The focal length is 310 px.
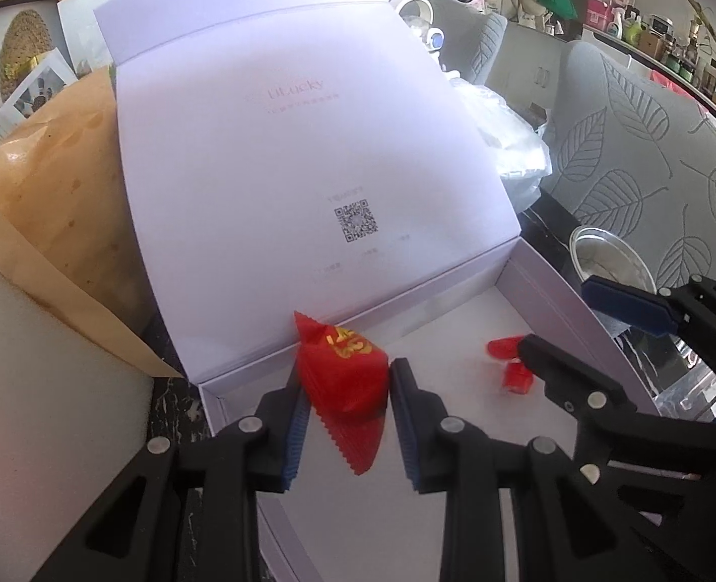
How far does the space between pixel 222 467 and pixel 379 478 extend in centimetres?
12.9

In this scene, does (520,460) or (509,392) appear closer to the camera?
(520,460)

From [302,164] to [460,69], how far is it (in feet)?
1.38

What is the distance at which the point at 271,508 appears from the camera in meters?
0.13

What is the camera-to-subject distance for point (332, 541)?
0.445 ft

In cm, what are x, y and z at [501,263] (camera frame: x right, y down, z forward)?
(10.4, -2.0, 20.7)

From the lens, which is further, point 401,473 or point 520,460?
point 401,473

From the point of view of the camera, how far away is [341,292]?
0.16 m

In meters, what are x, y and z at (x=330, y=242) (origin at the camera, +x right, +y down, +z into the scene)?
(-0.014, -0.025, 0.156)

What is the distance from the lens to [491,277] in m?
0.22

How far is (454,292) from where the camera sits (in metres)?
0.20

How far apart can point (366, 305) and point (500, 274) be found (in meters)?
0.12

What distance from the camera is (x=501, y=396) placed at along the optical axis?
18.4 centimetres

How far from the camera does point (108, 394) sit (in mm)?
146

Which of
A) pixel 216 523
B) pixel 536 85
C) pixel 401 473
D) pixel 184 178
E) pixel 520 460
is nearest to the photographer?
pixel 216 523

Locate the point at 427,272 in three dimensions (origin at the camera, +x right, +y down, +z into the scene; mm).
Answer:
(39, -10, 171)

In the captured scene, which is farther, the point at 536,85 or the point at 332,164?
the point at 536,85

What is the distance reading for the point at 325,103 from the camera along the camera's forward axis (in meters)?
0.16

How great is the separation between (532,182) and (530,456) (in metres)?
0.22

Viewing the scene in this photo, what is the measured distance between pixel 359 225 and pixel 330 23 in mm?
159

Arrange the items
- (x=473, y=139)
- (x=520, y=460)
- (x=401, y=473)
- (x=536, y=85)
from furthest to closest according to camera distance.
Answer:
(x=536, y=85) → (x=473, y=139) → (x=401, y=473) → (x=520, y=460)

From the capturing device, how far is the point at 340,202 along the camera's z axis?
0.516ft

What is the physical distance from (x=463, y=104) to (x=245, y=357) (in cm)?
21.4
